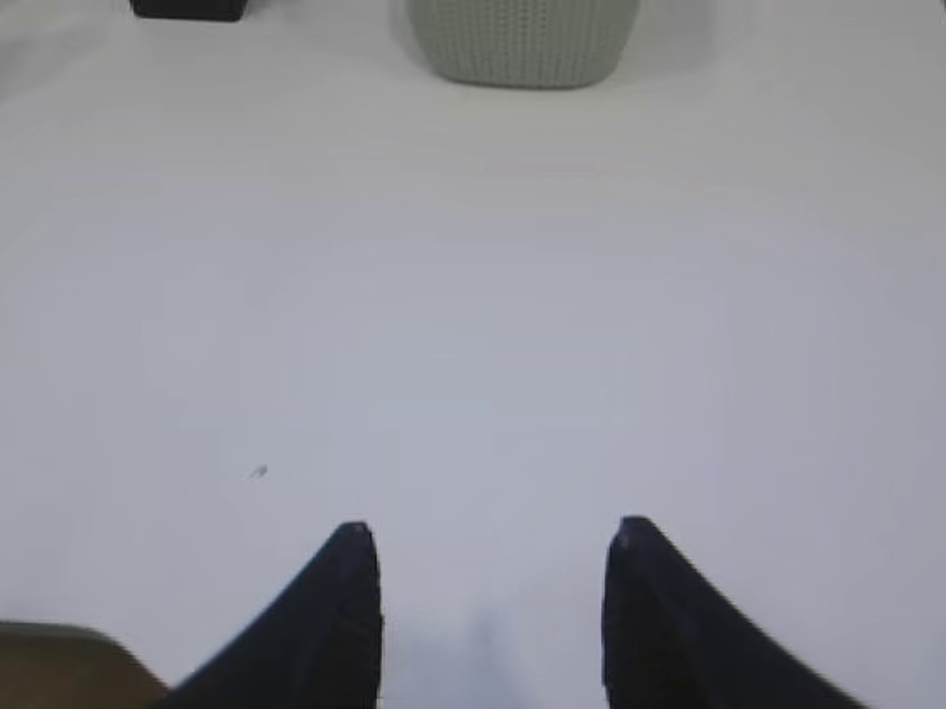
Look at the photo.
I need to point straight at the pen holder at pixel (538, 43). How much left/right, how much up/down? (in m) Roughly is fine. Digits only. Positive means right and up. (0.04, 0.05)
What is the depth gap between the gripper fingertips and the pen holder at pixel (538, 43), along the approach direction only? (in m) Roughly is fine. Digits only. 0.42
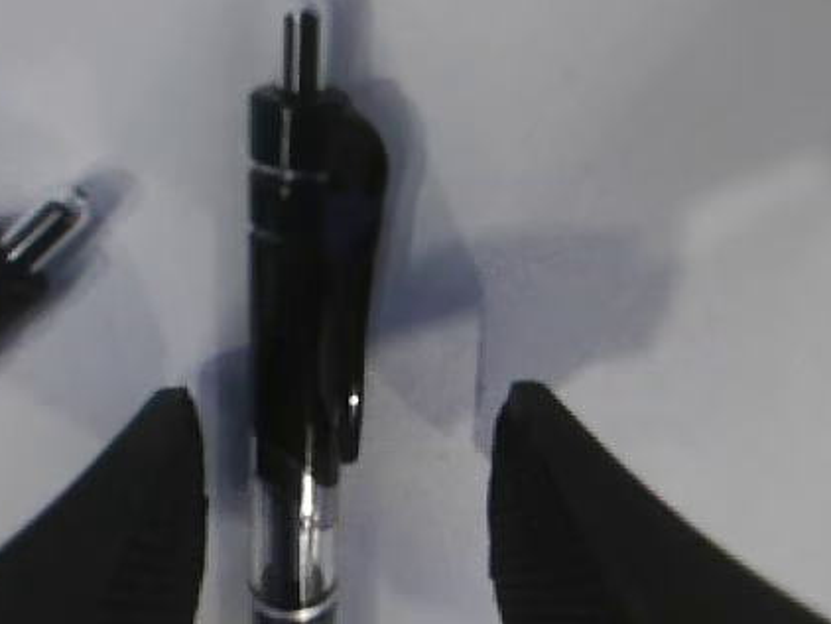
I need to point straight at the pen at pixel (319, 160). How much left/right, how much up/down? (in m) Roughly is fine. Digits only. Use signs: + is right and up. (0.00, 0.03)
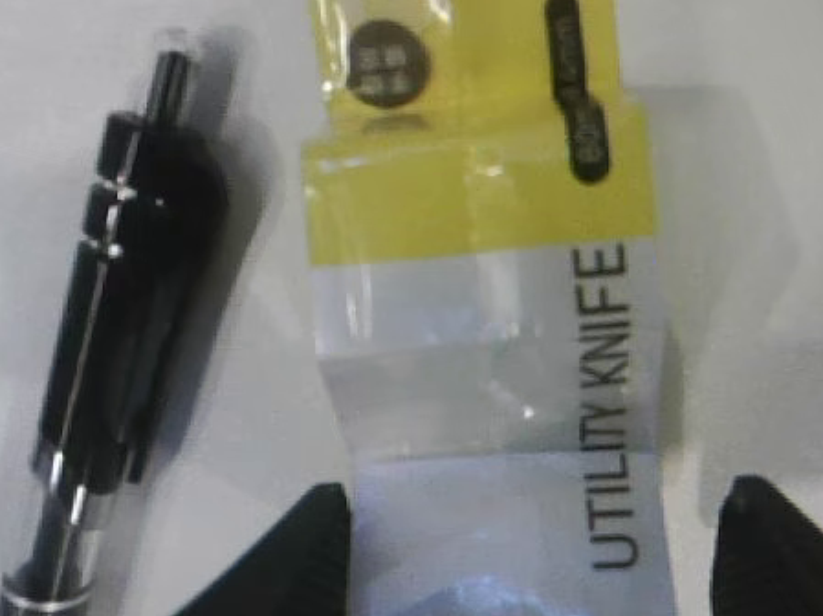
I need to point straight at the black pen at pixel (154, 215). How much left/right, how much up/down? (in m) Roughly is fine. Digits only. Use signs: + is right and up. (-0.05, 0.04)
